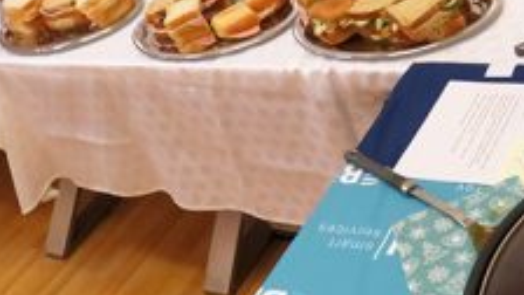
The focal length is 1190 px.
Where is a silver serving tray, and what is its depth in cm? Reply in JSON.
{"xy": [375, 52], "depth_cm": 191.4}
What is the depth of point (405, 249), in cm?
148.1
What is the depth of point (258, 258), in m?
2.820
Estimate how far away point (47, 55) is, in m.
2.360
